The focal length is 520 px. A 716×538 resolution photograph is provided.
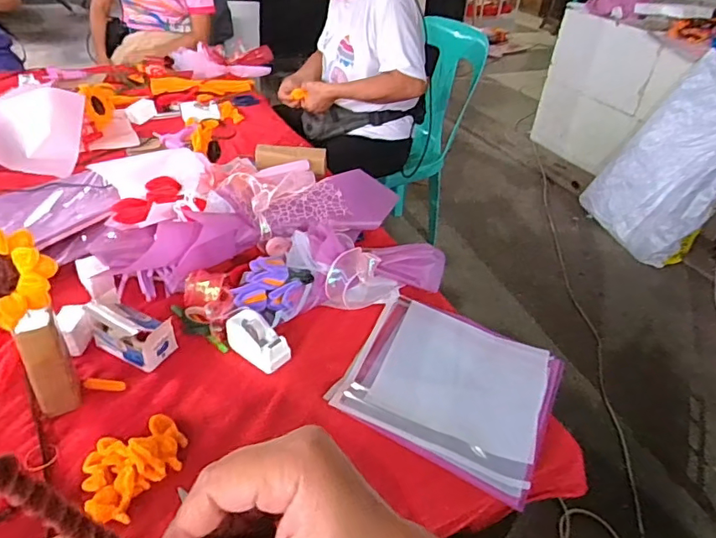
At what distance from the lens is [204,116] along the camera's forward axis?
4.988 feet

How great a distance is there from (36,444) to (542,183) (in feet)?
8.066

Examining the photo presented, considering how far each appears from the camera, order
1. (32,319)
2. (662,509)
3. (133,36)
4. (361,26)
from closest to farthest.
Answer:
(32,319) < (662,509) < (361,26) < (133,36)

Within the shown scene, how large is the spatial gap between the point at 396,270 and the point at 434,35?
117.1 centimetres

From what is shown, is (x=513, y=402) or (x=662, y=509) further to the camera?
(x=662, y=509)

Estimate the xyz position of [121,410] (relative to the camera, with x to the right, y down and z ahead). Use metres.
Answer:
(-0.320, 0.191, 0.712)

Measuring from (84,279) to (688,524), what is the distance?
52.92 inches

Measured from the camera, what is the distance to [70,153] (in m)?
1.241

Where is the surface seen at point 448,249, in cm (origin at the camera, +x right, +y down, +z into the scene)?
(34.6, -7.5, 196.7)

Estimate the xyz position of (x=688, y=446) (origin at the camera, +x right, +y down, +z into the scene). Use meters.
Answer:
(0.863, 0.463, 1.342)

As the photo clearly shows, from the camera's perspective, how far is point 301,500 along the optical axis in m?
0.220

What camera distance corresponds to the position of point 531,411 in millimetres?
748

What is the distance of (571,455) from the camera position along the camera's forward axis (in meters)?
0.722

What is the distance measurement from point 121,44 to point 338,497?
7.453 ft

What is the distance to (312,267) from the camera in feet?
2.838

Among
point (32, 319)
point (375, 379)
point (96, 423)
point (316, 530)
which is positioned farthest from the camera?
point (375, 379)

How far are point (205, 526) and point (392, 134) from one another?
4.727ft

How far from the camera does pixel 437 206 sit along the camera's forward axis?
6.441 ft

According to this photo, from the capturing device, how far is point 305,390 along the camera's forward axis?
0.751m

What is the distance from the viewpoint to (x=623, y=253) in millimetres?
2138

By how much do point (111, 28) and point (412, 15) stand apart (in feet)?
4.414

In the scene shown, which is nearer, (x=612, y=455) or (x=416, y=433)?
(x=416, y=433)

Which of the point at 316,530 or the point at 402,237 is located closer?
the point at 316,530
